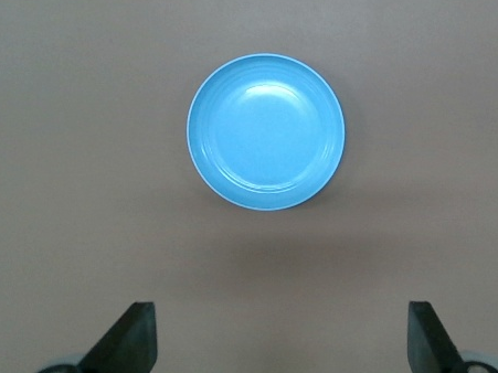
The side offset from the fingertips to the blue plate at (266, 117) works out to five centimetres left.
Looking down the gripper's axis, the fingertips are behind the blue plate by thirty-nine centimetres.
